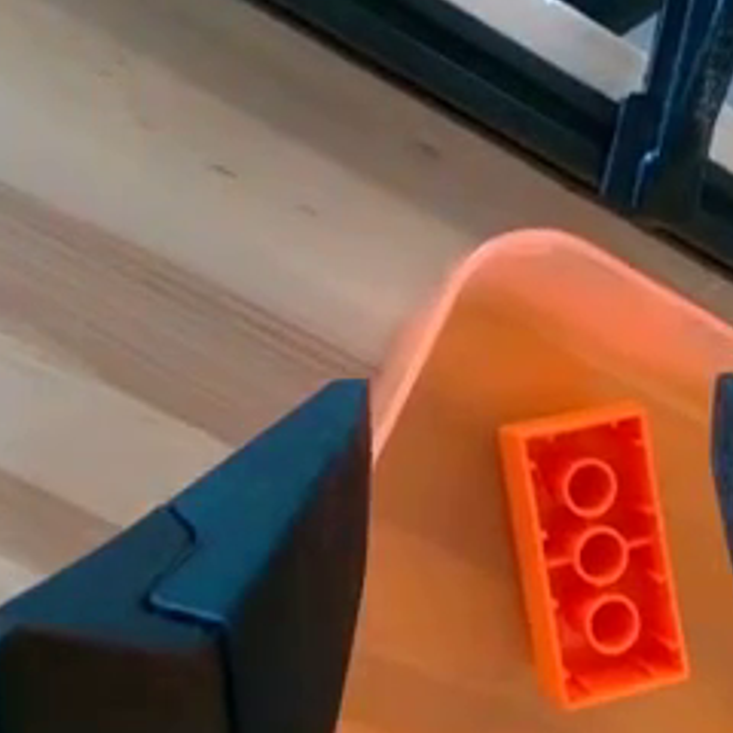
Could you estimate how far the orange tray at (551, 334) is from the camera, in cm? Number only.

25.5

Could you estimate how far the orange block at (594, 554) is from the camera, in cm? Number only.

23.9

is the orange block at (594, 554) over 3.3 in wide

no

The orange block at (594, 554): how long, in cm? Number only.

6.6

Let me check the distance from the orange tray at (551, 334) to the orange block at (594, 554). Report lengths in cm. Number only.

5.5

